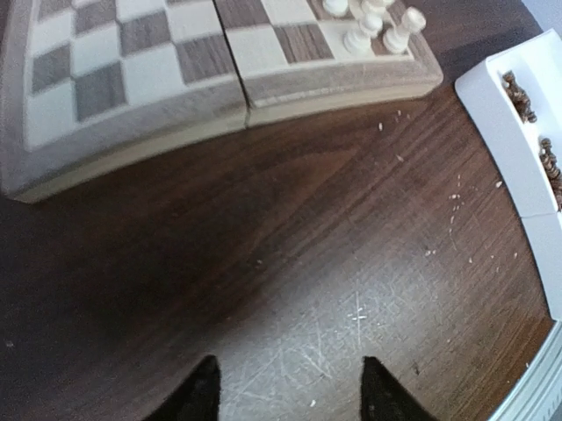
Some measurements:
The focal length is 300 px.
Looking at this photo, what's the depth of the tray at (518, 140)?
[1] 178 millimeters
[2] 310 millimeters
[1]
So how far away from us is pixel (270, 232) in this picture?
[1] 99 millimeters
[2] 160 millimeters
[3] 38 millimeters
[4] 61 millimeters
[2]
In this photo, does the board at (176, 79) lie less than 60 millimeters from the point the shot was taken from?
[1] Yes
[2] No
[2]
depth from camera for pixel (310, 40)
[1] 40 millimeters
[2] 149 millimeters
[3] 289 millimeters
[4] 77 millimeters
[2]
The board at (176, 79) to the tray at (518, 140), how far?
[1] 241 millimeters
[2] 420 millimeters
[1]
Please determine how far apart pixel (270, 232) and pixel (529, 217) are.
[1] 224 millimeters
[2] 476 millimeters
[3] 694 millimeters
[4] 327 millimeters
[1]
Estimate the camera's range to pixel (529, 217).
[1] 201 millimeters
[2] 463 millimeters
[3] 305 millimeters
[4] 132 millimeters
[1]
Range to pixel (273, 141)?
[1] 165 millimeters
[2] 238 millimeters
[1]
